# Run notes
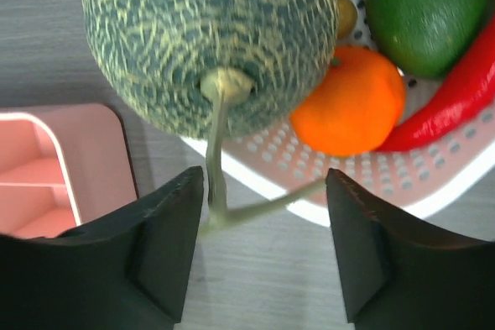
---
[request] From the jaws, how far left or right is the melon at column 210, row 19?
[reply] 1.7 cm left.
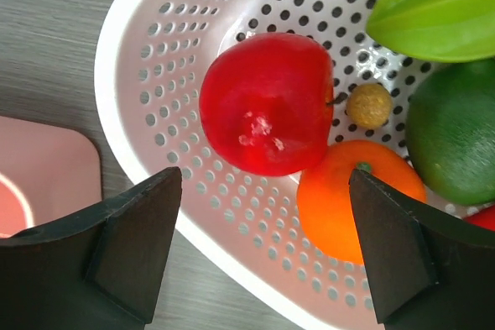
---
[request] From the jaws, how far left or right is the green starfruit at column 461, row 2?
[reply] 9.1 cm right.
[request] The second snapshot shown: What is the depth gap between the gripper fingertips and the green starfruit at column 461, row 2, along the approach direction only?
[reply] 6.2 cm.
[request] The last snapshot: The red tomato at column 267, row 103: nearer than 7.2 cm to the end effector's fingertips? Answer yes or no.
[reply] Yes.
